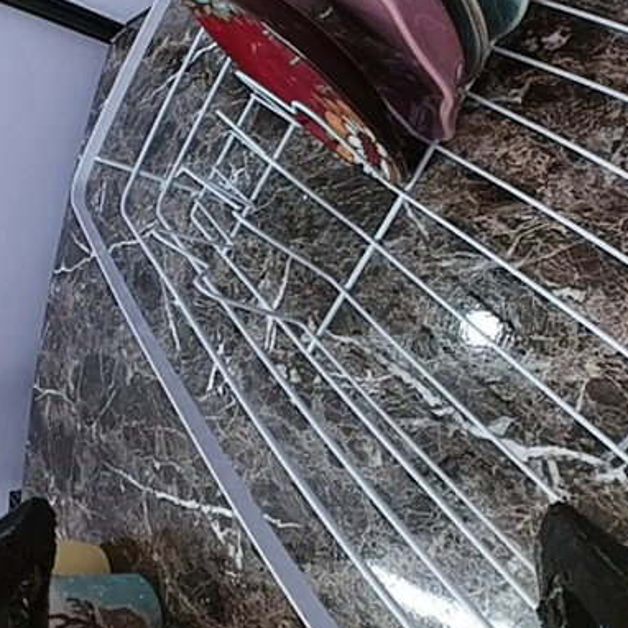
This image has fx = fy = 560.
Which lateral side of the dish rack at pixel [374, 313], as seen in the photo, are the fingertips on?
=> left
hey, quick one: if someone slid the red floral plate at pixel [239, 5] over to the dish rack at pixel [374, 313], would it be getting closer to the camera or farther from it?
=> farther
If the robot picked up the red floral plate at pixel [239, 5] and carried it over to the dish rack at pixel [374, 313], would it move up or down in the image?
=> down
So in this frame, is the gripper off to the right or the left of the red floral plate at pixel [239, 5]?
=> right
